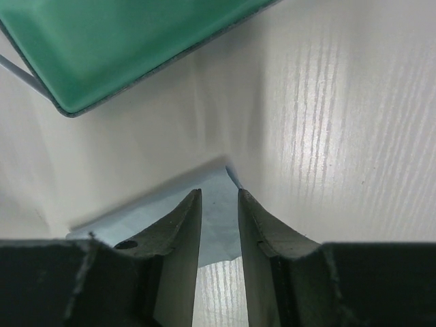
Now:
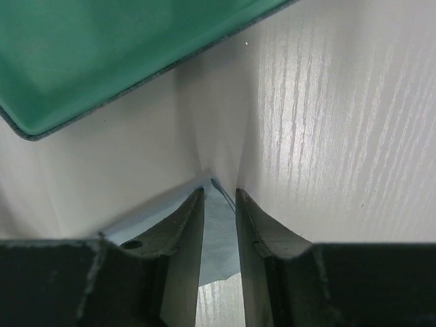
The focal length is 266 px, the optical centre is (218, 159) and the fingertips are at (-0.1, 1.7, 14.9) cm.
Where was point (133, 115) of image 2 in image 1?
[156, 96]
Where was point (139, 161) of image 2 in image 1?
[160, 140]
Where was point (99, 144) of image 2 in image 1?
[125, 122]
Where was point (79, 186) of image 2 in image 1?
[107, 161]
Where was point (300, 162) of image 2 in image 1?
[309, 157]
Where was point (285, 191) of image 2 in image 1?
[294, 184]
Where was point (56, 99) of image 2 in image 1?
[91, 83]
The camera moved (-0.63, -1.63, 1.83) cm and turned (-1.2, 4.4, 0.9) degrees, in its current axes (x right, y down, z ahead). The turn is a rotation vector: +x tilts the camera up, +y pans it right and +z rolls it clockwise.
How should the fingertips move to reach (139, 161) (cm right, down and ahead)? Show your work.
In image 1: (160, 140)
Lens distortion: small
With the camera's turn undone = (160, 140) rotated by (1.2, -4.4, -0.9) degrees = (138, 135)
Disparity in y = 135 - 161 = -26 px
Pixels from centre = 135 - 159 = -24 px
Depth = (focal length * move down - pixels from centre * move ahead) / disparity = (266 * (-1.63) - (-24) * 1.83) / (-26) = (-433.58 - (-43.92)) / (-26) = -389.66 / (-26) = 15.0 cm
Right of the camera = (x - centre x) * depth / focal length = (139 - 218) * 15.0 / 266 = -4.5 cm
Down from the camera = (y - centre y) * depth / focal length = (161 - 159) * 15.0 / 266 = 0.1 cm
From the fingertips = (right, down, depth) - fingertips = (-4.5, 0.1, 15.0) - (-0.1, 1.7, 14.9) = (-4.4, -1.6, 0.1) cm
Between the fingers? maybe
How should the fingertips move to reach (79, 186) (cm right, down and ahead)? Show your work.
In image 1: (107, 161)
Lens distortion: small
With the camera's turn undone = (107, 161) rotated by (1.2, -4.4, -0.9) degrees = (82, 157)
Disparity in y = 157 - 186 = -29 px
Pixels from centre = 157 - 159 = -2 px
Depth = (focal length * move down - pixels from centre * move ahead) / disparity = (266 * (-1.63) - (-2) * 1.83) / (-29) = (-433.58 - (-3.66)) / (-29) = -429.92 / (-29) = 14.8 cm
Right of the camera = (x - centre x) * depth / focal length = (79 - 218) * 14.8 / 266 = -7.7 cm
Down from the camera = (y - centre y) * depth / focal length = (186 - 159) * 14.8 / 266 = 1.5 cm
From the fingertips = (right, down, depth) - fingertips = (-7.7, 1.5, 14.8) - (-0.1, 1.7, 14.9) = (-7.6, -0.2, -0.1) cm
Between the fingers? no
